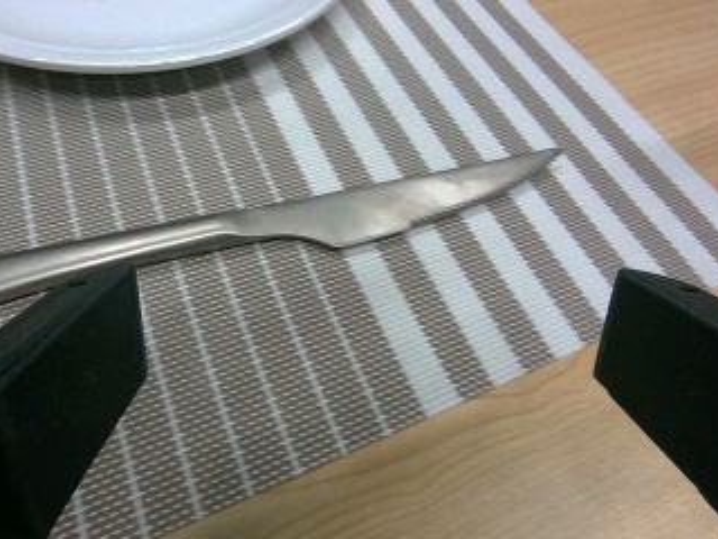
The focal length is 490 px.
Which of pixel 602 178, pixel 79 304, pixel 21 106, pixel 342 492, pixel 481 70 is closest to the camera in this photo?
pixel 79 304

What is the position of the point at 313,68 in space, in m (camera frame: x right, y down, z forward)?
(-0.019, -0.084, 0.202)

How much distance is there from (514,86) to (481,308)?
0.369ft

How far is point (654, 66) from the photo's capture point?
238mm

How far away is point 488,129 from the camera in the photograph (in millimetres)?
198

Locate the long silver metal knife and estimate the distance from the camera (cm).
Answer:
(221,230), 14.8 cm

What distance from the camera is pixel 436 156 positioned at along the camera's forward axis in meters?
0.186

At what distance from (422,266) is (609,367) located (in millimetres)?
74

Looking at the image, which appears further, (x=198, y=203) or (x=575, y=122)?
(x=575, y=122)

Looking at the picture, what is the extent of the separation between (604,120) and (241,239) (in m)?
0.162

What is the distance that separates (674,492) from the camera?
0.136 m

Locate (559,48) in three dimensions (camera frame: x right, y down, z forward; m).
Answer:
(0.094, -0.104, 0.234)

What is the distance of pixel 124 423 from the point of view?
0.121 m

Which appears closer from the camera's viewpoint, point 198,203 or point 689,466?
point 689,466

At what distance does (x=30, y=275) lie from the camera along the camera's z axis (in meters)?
0.131

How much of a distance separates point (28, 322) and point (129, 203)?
9.6 cm

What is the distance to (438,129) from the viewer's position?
0.194 metres

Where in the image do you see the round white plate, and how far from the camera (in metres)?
[108,28], 0.187 metres

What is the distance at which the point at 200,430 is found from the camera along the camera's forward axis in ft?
0.406
